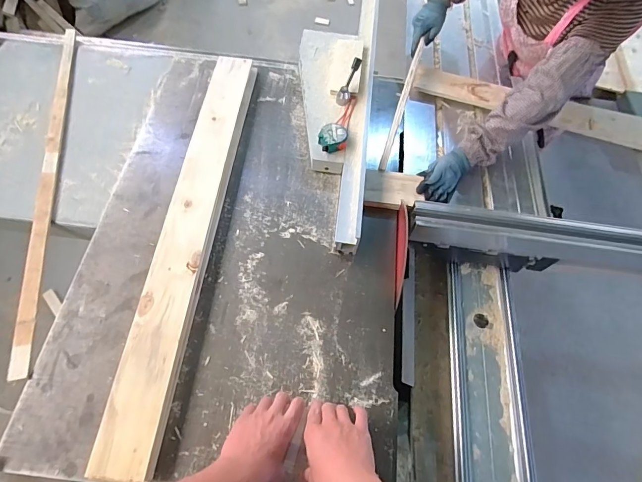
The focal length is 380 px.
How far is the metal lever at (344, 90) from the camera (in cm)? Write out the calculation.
Edge pixels: (360, 58), (339, 105)
Actual size: about 12.6 cm
Apparent size = sqrt((360 - 339)^2 + (105 - 58)^2) = 51 px
Distance = focal length * actual size / apparent size = 380 * 12.6 / 51 = 93.9 cm
